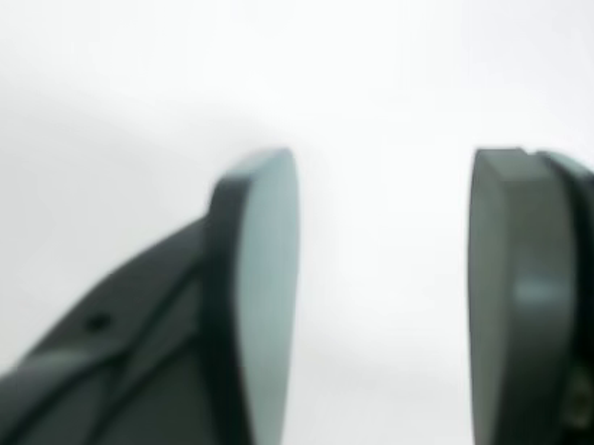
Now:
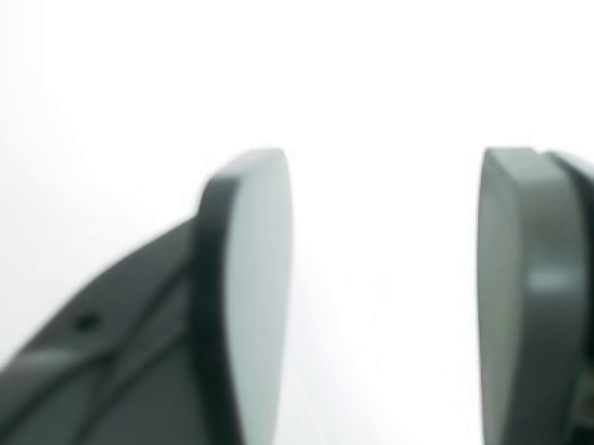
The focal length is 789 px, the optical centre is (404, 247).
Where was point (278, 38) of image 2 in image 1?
out of view
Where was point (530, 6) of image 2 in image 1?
out of view
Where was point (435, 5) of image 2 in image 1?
out of view
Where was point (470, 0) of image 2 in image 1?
out of view
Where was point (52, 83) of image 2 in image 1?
out of view
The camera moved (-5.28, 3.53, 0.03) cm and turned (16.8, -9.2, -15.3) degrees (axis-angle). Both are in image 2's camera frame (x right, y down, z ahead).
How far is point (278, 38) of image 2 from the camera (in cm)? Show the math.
Match in image 1: out of view, so can't triangulate
Depth by eye: about 30.2 cm
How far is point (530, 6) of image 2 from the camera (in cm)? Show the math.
Match in image 1: out of view, so can't triangulate
Depth by eye: about 26.0 cm
